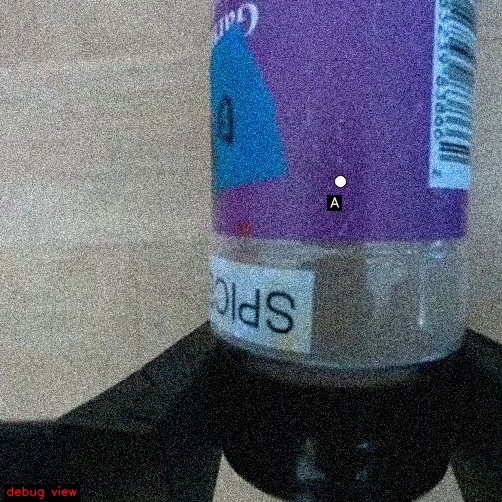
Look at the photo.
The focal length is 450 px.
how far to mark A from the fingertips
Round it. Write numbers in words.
Five centimetres
